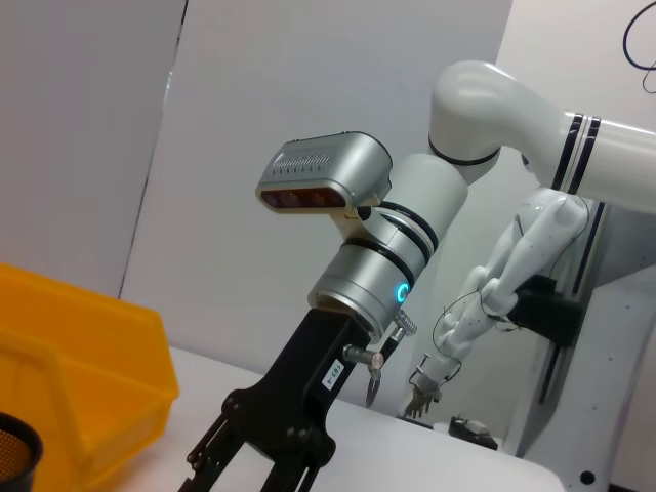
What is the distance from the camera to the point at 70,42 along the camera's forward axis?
0.611m

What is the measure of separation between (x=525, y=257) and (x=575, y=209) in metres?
0.189

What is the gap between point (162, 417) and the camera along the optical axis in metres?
0.515

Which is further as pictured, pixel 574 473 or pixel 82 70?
pixel 574 473

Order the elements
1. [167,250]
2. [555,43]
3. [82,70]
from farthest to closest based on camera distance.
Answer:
[555,43]
[167,250]
[82,70]

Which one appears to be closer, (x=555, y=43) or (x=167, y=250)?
(x=167, y=250)

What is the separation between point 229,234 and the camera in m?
0.823

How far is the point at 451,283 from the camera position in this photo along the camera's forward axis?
2412mm

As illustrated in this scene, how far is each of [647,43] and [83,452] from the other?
7.898ft

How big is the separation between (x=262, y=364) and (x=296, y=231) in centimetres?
18.3

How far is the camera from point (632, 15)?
2.214 meters

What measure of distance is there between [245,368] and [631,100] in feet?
6.496

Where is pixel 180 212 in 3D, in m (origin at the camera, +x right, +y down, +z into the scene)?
(-0.186, -0.048, 0.829)

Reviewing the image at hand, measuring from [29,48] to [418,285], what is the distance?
0.501 m

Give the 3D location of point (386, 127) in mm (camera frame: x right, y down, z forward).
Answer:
(82, -153, 785)

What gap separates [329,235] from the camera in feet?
2.644

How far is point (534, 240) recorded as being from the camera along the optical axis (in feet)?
5.886

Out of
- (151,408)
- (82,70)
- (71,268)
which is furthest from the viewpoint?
(71,268)

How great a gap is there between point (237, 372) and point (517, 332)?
188.1 cm

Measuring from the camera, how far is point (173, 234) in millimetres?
833

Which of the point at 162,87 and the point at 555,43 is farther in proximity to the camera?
the point at 555,43

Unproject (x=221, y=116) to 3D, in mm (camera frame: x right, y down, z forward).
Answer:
(-129, -172, 810)

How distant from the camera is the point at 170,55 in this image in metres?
0.805
